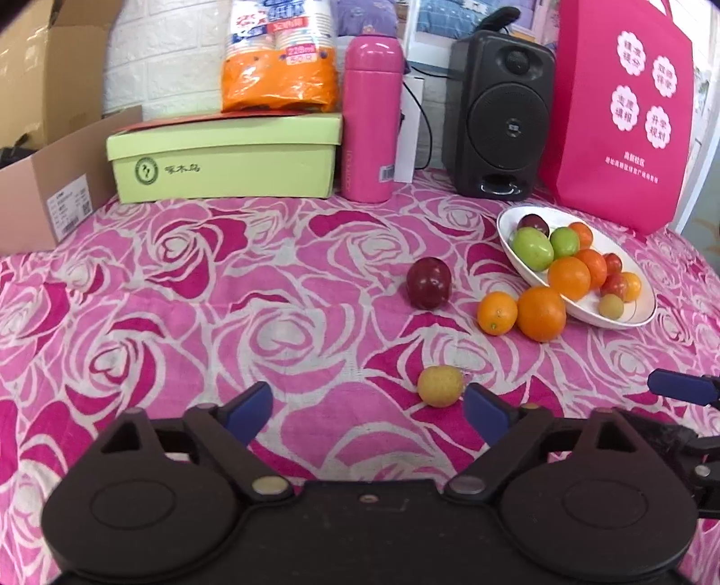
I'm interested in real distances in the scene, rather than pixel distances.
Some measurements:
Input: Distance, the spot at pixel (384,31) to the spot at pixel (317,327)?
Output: ~42.1 cm
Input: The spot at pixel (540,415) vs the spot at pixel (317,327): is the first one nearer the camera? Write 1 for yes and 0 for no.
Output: 1
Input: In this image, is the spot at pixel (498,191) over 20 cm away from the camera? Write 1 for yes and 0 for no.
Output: 1
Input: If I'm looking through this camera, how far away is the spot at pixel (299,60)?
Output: ~28.9 cm
